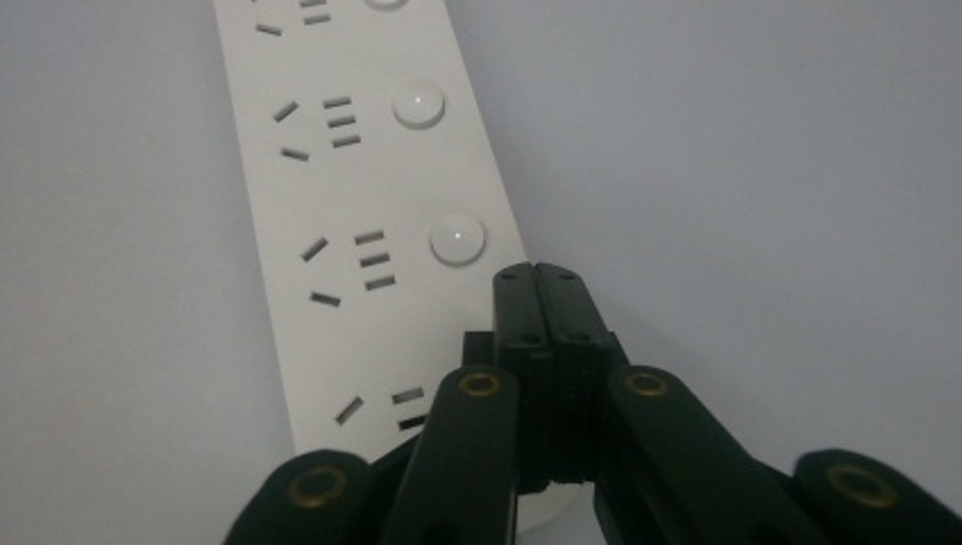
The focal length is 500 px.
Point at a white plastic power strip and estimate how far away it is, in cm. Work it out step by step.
Pixel: (386, 228)
Edges: (256, 237), (502, 192)
Span in the image = sqrt((502 - 256)^2 + (237 - 192)^2) = 250 px
Physical span ≈ 6.5 cm
Depth = focal length * physical span / span in the image = 500 * 6.5 / 250 = 13.0 cm
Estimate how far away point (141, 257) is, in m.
0.153
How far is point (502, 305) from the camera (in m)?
0.087
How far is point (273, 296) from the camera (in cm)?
12.2
